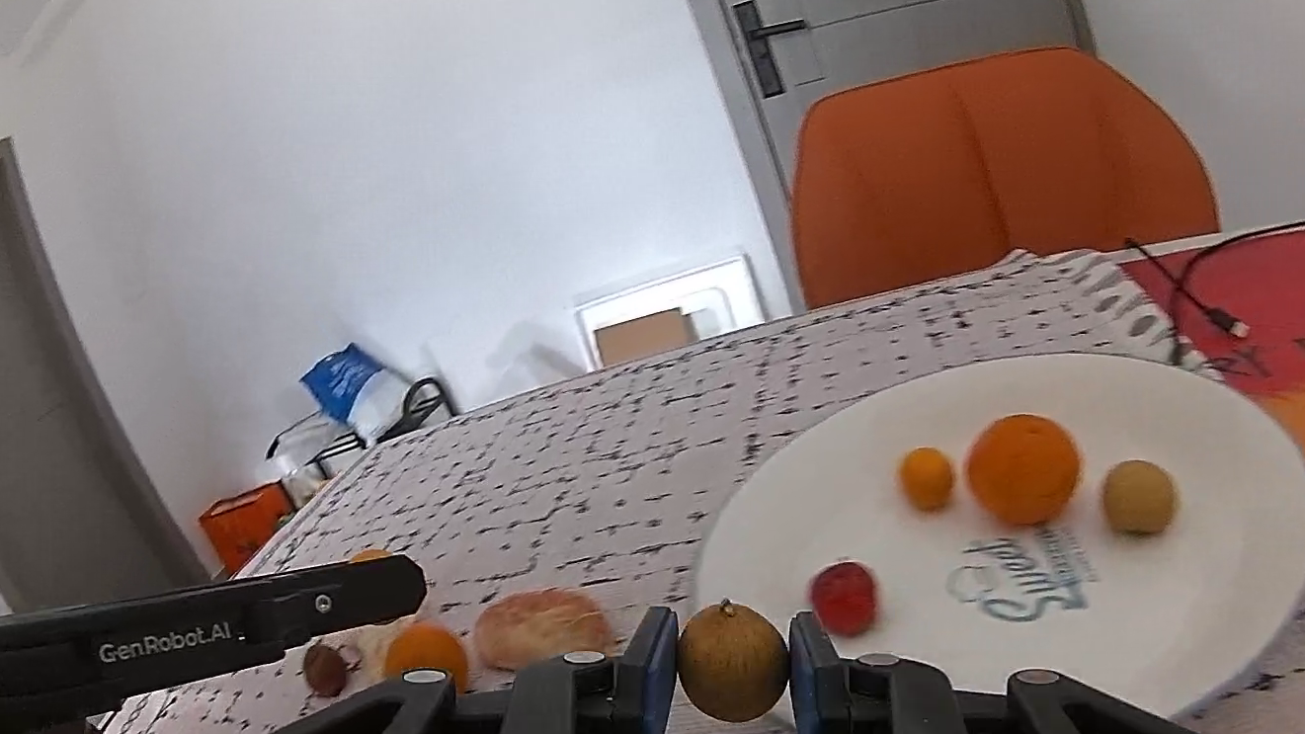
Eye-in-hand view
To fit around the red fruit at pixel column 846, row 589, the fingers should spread 2.1 centimeters.
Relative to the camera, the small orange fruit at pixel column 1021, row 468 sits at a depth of 24.1 centimeters.
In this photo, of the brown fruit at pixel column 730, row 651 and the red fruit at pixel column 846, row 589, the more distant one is the red fruit.
